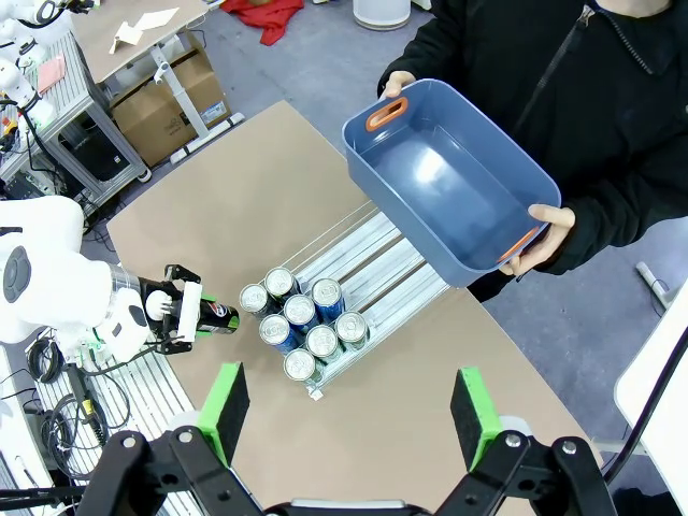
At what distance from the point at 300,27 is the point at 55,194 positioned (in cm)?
195.3

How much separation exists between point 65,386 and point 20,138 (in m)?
1.191

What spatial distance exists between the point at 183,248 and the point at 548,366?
61.22 inches

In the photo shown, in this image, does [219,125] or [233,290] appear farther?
[219,125]

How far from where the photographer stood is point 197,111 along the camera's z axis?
1.934m

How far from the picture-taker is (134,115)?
1.740 m

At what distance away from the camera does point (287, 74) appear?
7.172ft

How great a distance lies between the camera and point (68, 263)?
1.223 ft

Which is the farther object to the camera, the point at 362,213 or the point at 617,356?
the point at 617,356

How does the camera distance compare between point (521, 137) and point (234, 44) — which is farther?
point (234, 44)

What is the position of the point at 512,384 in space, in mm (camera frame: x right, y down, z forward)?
(338, 232, 695)

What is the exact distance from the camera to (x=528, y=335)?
1.595m

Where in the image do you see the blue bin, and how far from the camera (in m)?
(446,183), 0.587 m

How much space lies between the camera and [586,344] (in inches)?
60.98

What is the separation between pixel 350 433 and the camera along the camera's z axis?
0.693 m

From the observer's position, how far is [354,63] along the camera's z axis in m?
2.175

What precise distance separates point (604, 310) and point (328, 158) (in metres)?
1.567

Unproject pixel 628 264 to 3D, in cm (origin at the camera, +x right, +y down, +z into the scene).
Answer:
(151.6, -1.4, 165.2)
